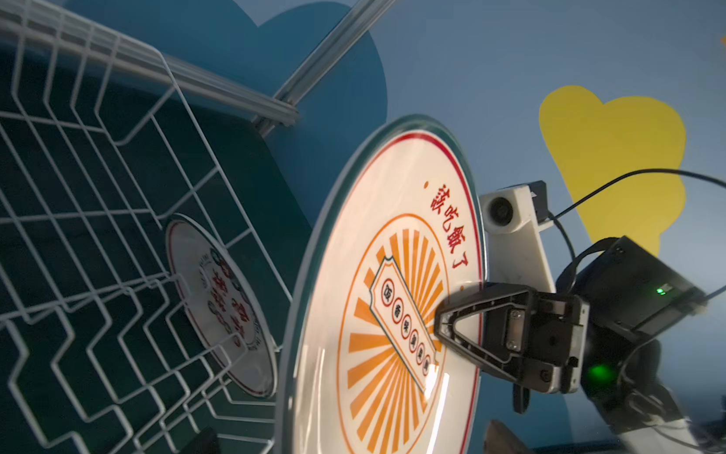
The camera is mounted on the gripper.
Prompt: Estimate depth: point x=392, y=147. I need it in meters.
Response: about 0.119m

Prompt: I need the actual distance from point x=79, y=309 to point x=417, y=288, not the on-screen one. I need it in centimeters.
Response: about 32.2cm

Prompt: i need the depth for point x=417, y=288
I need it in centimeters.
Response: about 16.5cm

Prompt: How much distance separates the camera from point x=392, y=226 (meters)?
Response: about 0.139m

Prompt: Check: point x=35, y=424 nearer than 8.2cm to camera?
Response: no

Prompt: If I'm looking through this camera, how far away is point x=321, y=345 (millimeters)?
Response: about 92mm

